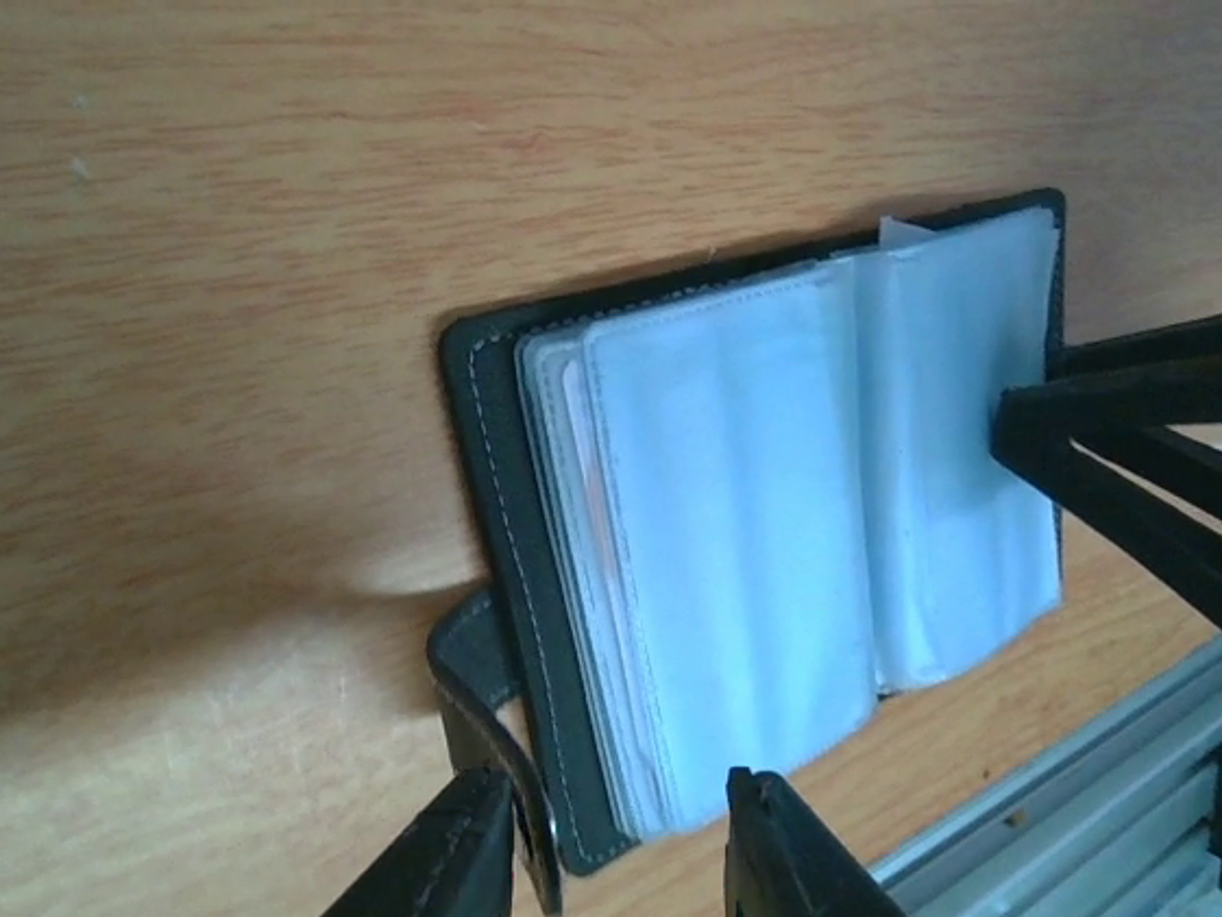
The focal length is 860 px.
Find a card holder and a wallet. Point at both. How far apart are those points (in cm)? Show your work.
Card holder: at (506, 643), depth ≈ 14.2 cm
Wallet: at (754, 523), depth ≈ 15.6 cm
Difference in the image plane ≈ 4.8 cm
Depth difference = 15.6 − 14.2 = 1.4 cm
Distance = √(difference in the image plane² + depth difference²) = √(4.8² + 1.4²) = 5.0 cm
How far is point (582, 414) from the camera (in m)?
0.133
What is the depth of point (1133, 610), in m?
0.265
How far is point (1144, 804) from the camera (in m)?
0.299
